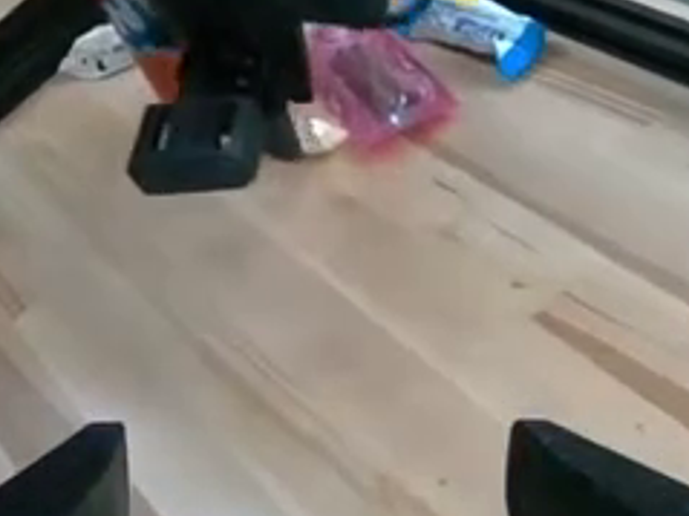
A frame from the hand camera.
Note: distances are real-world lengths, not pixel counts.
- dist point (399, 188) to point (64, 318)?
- 198 mm or so.
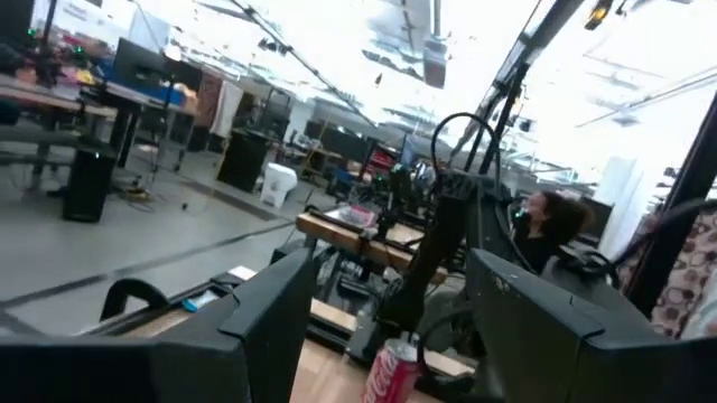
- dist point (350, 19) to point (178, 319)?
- 5247 mm or so.
